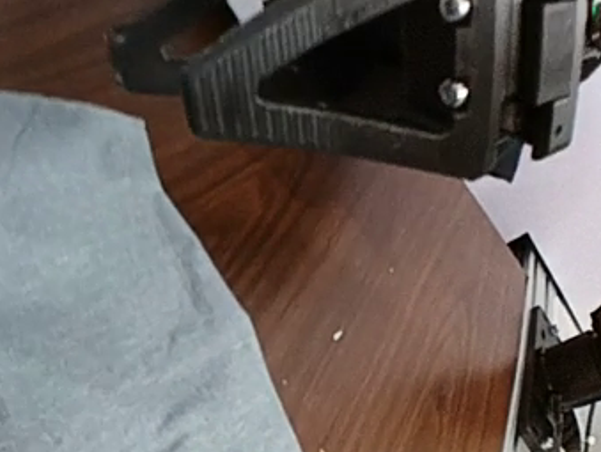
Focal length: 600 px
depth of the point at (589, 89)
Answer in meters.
Roughly 0.640 meters.
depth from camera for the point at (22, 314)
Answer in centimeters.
The point at (22, 314) sits about 18.3 centimeters away.
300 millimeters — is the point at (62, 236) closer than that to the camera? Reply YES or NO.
YES
